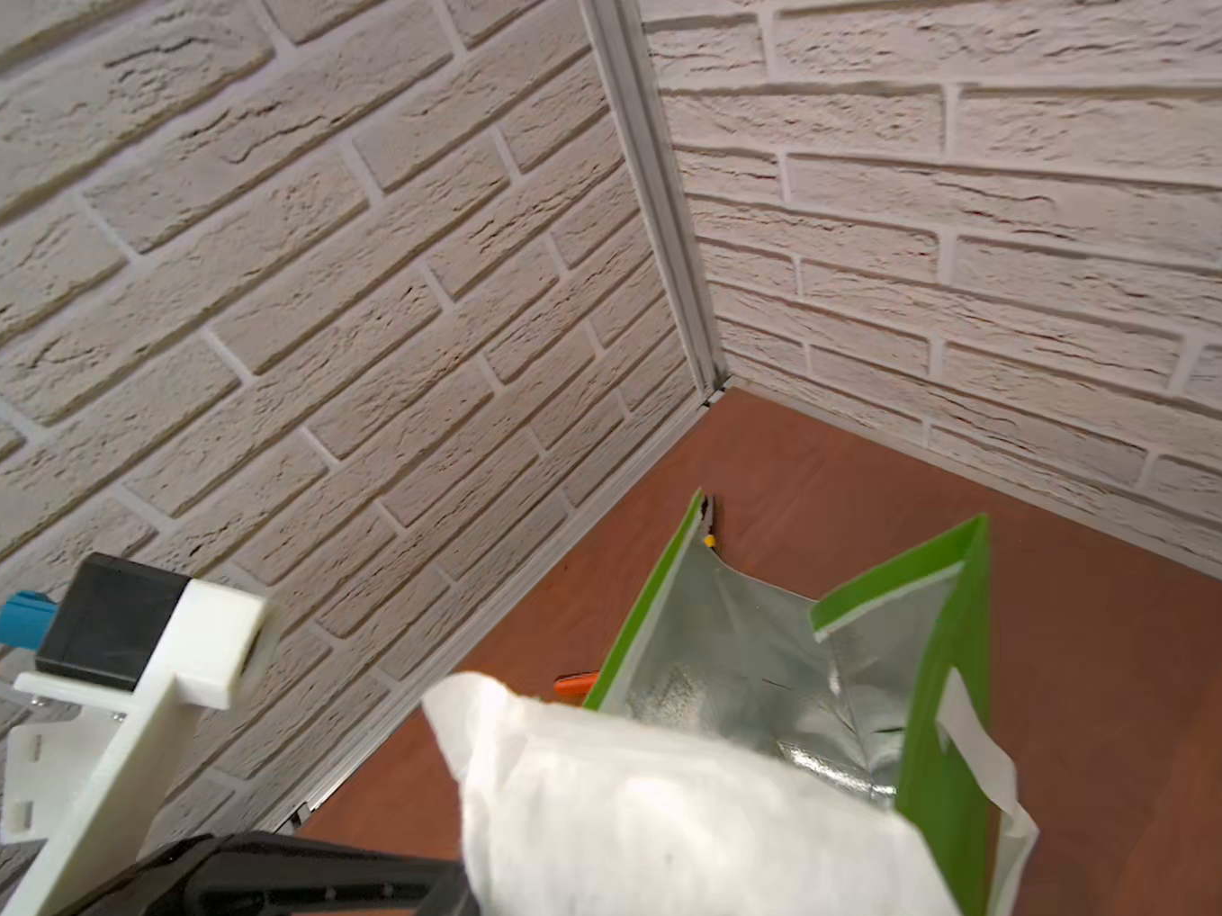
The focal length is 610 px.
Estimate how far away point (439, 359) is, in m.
0.550
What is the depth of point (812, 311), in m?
0.611
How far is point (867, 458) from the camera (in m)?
0.619
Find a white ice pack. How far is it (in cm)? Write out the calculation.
Pixel: (688, 889)
Endpoints: (467, 876), (942, 876)
Size in pixels = 942 - 467 = 475 px
Actual size ≈ 5.7 cm
Depth = focal length × actual size / size in pixels = 610 × 5.7 / 475 = 7.3 cm
